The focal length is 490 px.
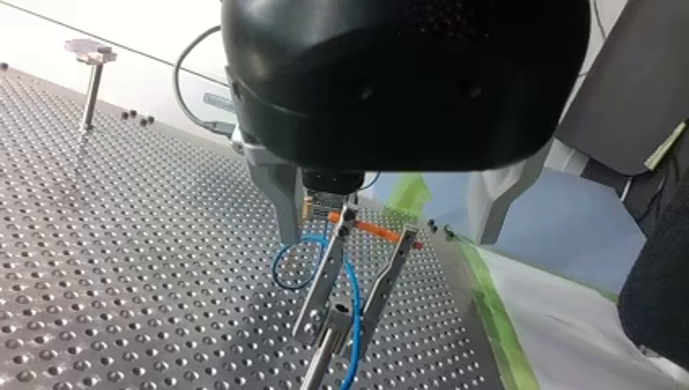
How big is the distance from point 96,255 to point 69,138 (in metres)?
0.284

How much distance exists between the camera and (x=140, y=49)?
1.238m

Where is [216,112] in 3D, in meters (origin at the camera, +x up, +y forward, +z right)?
(0.254, 1.286, -0.346)

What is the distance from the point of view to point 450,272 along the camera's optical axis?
669 millimetres

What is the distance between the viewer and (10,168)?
1.588 feet

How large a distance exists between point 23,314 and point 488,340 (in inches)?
16.24

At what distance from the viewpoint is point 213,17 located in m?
1.212

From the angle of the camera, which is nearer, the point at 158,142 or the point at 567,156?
the point at 158,142

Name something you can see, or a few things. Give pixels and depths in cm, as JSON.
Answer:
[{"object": "post", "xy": [320, 363], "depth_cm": 21.4}]

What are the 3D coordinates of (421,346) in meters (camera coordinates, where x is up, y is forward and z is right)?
(-0.126, 0.455, 0.066)

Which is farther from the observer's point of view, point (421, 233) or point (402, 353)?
point (421, 233)

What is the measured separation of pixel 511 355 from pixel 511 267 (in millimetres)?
306

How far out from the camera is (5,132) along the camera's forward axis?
557 millimetres

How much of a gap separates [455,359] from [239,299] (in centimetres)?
20.6

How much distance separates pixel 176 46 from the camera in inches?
48.59

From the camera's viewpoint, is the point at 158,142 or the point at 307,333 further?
the point at 158,142

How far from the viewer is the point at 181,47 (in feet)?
4.051

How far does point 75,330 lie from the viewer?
31.6 centimetres
